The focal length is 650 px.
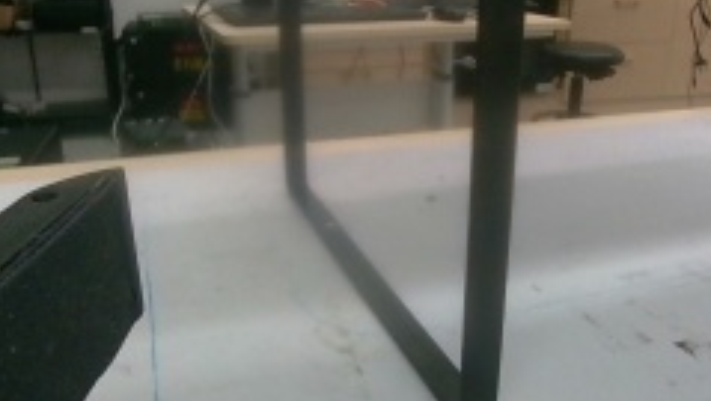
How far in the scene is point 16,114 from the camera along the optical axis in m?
2.726

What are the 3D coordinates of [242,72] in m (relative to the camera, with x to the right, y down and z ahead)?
(-0.271, -0.310, 1.553)

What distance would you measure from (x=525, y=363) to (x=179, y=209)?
0.640 feet

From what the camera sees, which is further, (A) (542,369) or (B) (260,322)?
(B) (260,322)

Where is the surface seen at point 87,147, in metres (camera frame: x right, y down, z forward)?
(-1.046, -0.214, 2.568)

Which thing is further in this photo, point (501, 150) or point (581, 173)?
point (581, 173)

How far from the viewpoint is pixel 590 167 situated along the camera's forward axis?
39.1cm

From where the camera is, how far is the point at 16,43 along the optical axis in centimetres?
285.0

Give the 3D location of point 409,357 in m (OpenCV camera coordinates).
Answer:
(0.018, 0.052, 0.218)

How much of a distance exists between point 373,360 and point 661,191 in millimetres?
224

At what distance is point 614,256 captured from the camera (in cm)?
28.3

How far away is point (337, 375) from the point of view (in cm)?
20.9

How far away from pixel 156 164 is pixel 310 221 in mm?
133

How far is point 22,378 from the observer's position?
0.227 feet

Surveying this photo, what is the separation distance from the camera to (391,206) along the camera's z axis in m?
0.336

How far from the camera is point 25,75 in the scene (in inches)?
114.74

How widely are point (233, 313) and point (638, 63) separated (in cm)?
294.8

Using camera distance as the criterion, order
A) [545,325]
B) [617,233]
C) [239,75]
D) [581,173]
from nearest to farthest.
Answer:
1. [545,325]
2. [617,233]
3. [581,173]
4. [239,75]

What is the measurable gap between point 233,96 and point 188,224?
4.384ft

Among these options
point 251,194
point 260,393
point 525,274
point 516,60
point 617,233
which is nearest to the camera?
point 516,60

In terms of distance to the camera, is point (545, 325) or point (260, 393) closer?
point (260, 393)

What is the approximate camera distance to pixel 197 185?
1.195 feet
